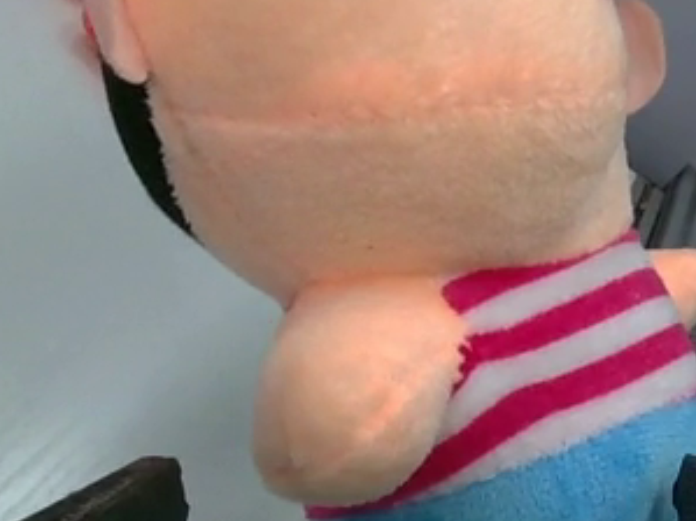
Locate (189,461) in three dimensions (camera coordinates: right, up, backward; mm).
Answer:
(-62, -80, -363)

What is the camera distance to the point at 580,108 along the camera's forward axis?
0.133 metres

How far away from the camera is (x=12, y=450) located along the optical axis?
336mm

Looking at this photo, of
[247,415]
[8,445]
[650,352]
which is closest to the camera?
[650,352]

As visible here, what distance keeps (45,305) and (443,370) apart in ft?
0.928

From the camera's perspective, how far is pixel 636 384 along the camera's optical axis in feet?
0.473

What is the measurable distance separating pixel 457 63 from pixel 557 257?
0.037 meters

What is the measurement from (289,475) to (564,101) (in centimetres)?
6.6

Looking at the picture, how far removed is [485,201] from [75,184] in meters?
0.326

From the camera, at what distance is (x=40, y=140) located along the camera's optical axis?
0.436 m

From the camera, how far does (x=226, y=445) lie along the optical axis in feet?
1.232

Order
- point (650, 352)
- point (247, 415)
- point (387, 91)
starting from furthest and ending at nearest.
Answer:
point (247, 415)
point (650, 352)
point (387, 91)

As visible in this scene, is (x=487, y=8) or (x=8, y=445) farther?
(x=8, y=445)

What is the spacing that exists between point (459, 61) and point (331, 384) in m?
0.048

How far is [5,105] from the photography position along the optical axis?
0.440m

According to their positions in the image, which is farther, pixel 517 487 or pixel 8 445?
pixel 8 445

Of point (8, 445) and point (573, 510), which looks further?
point (8, 445)

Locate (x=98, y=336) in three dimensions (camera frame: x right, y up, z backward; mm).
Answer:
(-100, -32, -382)

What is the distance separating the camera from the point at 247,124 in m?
0.134

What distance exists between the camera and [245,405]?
39.2cm

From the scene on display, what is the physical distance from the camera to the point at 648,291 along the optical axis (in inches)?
6.13

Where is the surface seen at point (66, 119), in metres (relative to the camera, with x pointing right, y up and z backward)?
(-0.128, 0.063, -0.451)

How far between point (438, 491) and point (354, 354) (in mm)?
28
